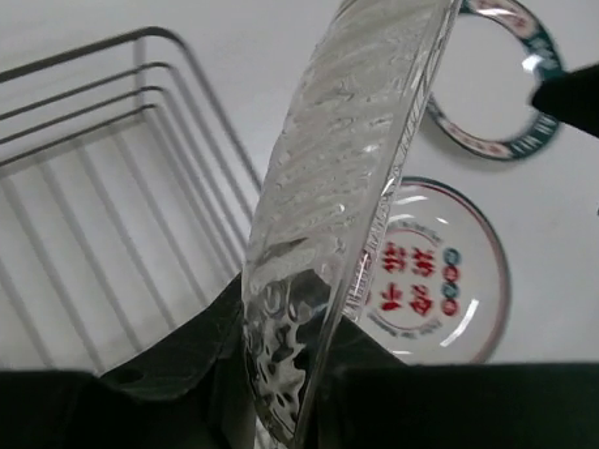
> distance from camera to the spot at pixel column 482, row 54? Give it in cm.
56.4
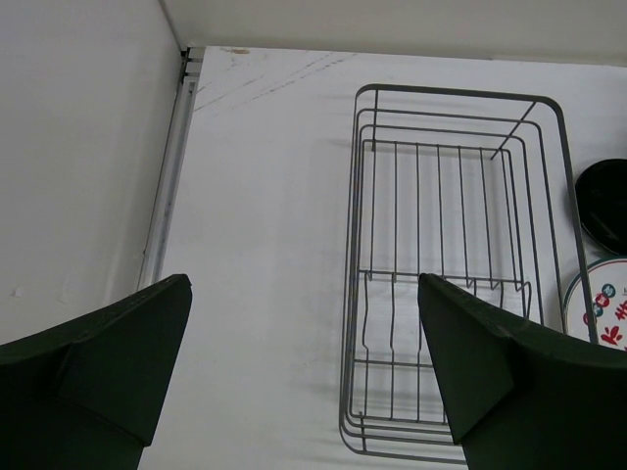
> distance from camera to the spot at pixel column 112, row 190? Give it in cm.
45.9
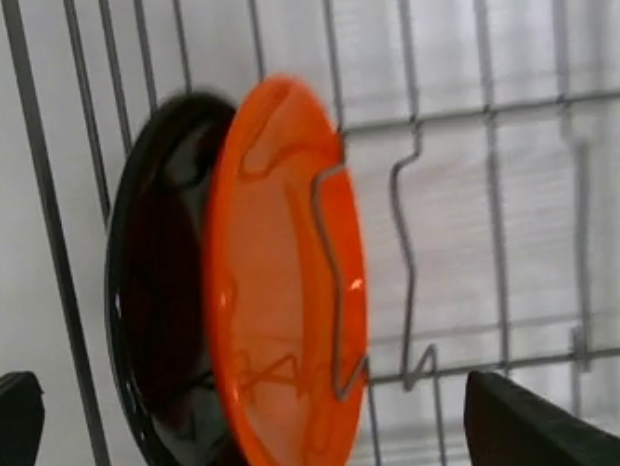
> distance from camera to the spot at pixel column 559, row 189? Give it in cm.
33.3
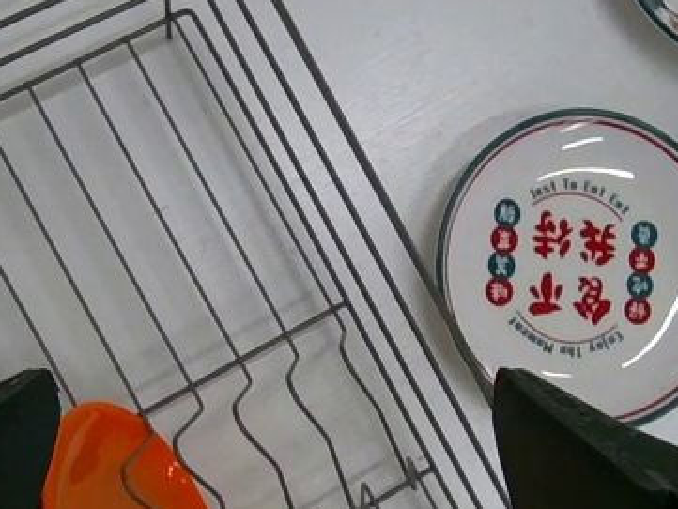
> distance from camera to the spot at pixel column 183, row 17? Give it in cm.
44.5
